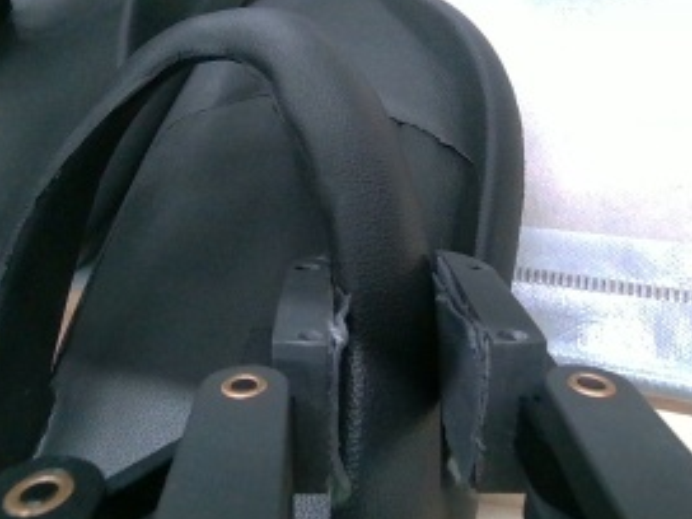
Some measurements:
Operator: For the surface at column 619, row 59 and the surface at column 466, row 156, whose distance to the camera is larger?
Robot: the surface at column 619, row 59
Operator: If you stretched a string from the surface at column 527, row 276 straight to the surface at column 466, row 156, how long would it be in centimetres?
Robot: 4.0 centimeters
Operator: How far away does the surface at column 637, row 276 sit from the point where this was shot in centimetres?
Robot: 15.2 centimeters
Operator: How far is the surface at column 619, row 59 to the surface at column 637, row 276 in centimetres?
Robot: 8.2 centimeters
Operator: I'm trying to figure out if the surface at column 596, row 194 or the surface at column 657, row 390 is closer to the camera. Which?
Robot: the surface at column 657, row 390
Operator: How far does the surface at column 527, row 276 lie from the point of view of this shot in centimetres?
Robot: 15.8 centimeters
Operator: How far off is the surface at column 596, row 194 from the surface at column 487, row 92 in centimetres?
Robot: 4.8 centimeters
